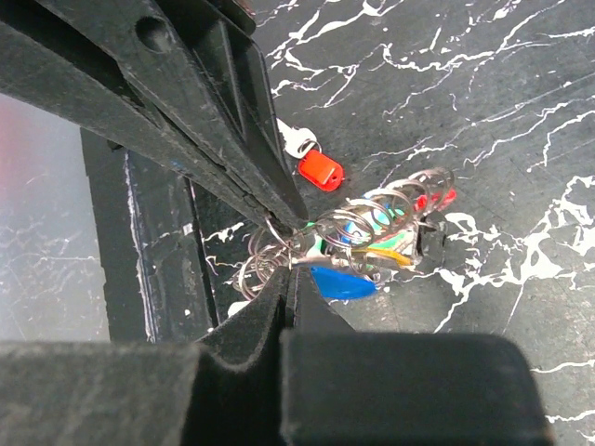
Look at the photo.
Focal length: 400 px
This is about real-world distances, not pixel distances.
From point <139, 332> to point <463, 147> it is 318 mm.
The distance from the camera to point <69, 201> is 453 mm.
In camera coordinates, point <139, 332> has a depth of 375 mm.
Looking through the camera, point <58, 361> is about 33 mm away.
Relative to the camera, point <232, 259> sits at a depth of 341 mm.
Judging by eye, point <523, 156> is 252 mm from the camera.
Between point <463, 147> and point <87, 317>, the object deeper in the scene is point <87, 317>.
